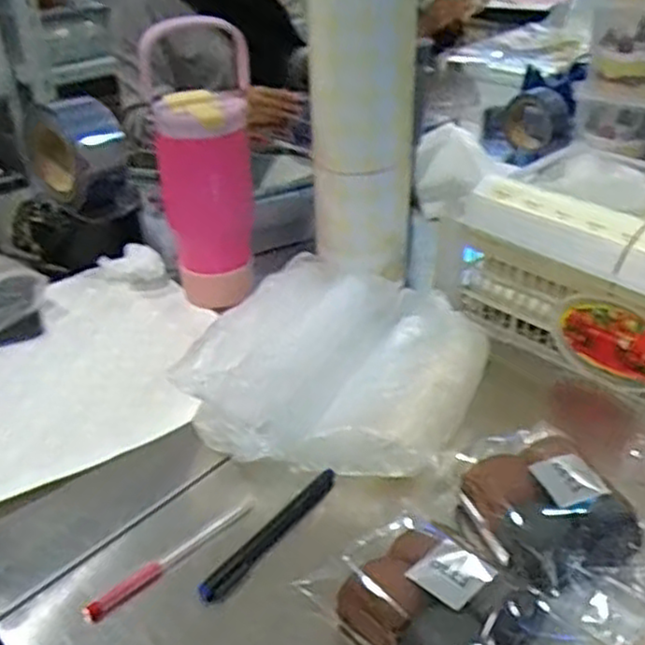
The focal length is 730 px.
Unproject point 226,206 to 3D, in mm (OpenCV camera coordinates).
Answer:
(-97, -118, 746)

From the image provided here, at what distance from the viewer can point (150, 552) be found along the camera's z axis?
1.664 feet

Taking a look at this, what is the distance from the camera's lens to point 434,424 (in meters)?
0.574

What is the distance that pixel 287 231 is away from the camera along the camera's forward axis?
0.926 meters

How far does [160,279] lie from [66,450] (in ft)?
0.934

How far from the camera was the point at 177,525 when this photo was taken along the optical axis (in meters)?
0.532

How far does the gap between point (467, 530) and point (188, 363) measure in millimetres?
252

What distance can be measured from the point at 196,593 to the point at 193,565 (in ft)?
0.074

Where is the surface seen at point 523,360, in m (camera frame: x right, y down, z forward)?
(0.206, 0.039, 0.747)

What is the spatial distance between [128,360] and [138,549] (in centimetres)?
24.0

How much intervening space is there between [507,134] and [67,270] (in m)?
0.755

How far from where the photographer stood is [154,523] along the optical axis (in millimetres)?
531

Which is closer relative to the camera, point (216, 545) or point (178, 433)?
point (216, 545)

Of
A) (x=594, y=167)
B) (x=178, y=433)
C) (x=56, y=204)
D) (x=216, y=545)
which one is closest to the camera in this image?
(x=216, y=545)

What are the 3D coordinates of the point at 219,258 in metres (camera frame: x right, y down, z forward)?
(-0.110, -0.068, 0.783)

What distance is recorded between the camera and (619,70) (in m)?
1.059

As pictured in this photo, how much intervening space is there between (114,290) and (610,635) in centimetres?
60.6

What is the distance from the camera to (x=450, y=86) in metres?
1.957

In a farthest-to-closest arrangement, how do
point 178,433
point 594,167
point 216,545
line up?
point 594,167 > point 178,433 > point 216,545

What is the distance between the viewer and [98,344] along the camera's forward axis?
73.4cm

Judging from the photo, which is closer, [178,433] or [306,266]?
[178,433]

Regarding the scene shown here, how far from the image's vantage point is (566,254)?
659 mm

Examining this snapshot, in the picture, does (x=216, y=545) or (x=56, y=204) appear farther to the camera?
(x=56, y=204)
